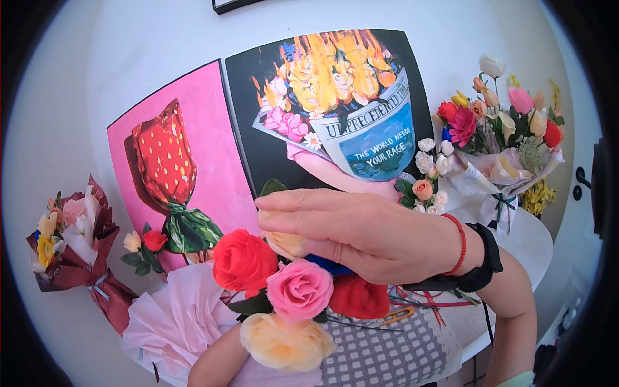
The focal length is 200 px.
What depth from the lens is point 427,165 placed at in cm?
38.1

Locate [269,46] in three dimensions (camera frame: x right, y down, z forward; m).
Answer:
(-0.082, -0.324, 0.361)

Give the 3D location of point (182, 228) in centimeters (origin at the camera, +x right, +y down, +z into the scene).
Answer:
(-33.6, 10.7, 46.2)

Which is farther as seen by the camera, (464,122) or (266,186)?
(464,122)

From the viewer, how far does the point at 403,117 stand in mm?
401

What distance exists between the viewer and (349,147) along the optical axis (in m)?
0.421

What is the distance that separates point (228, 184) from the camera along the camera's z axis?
441 millimetres

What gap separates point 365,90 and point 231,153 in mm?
334

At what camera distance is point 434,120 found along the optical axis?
424 millimetres

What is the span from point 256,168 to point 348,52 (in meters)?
0.341

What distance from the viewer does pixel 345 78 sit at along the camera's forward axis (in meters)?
0.380

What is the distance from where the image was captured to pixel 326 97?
15.48 inches

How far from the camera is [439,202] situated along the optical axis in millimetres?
365

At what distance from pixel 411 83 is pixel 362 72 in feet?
0.424

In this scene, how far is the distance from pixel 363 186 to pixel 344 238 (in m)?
0.347

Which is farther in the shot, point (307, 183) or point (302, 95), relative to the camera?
point (307, 183)

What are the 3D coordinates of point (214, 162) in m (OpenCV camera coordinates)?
(-0.212, -0.064, 0.428)

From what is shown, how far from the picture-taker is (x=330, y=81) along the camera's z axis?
0.384m

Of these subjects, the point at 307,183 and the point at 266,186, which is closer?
the point at 266,186

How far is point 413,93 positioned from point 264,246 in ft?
1.537

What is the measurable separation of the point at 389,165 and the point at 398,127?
93mm
